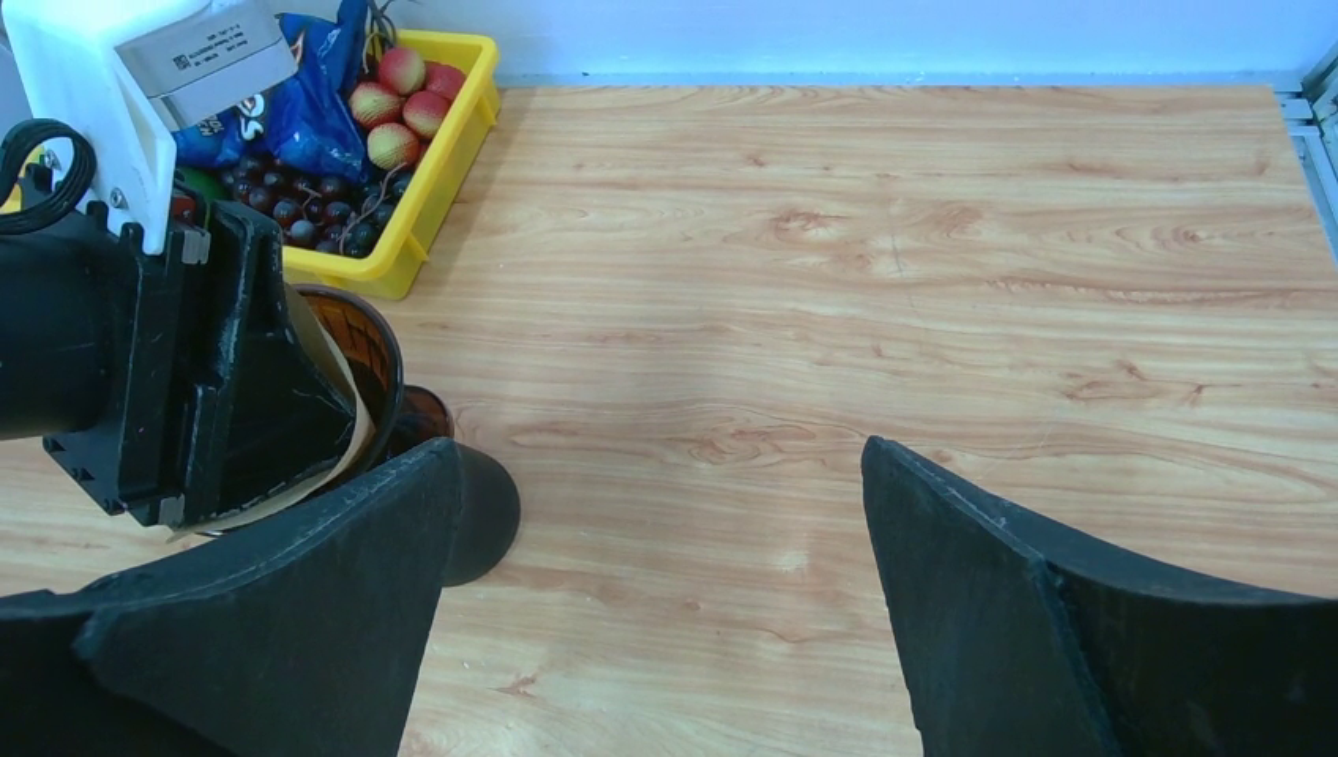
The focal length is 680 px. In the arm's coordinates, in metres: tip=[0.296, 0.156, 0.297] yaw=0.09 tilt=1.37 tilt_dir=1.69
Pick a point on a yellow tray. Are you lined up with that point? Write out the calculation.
Yellow tray: at (377, 276)
Going straight down, the gripper lands at: (713, 632)
Offset right in the image: about -0.227 m
Offset up in the image: about 0.232 m
Image right, in the arm's axes = (cos(yaw), sin(yaw)) = (cos(0.09), sin(0.09)) = (0.996, 0.090)
Image up, in the arm's axes = (-sin(yaw), cos(yaw)) = (-0.090, 0.996)
Move = offset right * image right + offset up * image up = -0.227 * (0.996, 0.090) + 0.232 * (-0.090, 0.996) = (-0.247, 0.211) m
New position = tip + move = (0.296, 0.156) + (-0.247, 0.211) = (0.049, 0.367) m
Distance to move = sqrt((-0.247)^2 + 0.211^2) = 0.325 m
Lined up (within 0.02 m)? 0.325 >= 0.02, so no
